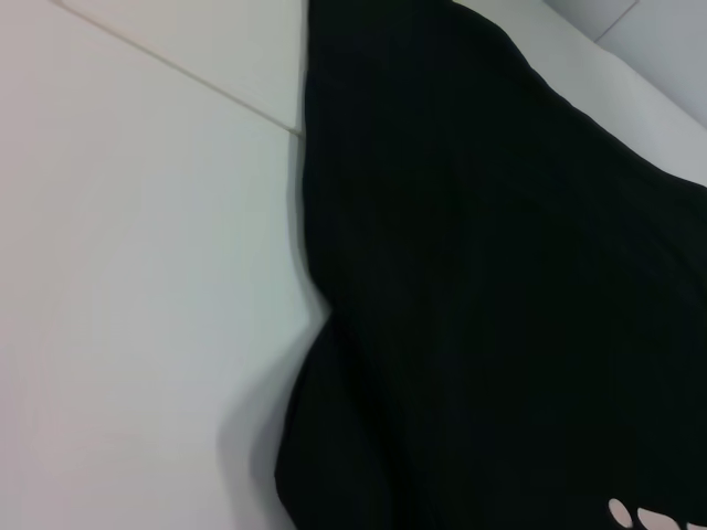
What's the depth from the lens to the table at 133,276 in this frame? 22.2 cm
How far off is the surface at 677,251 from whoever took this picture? 58.1 cm
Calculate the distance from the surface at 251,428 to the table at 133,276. 6.3 cm
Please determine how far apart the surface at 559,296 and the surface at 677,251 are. 24.4 cm
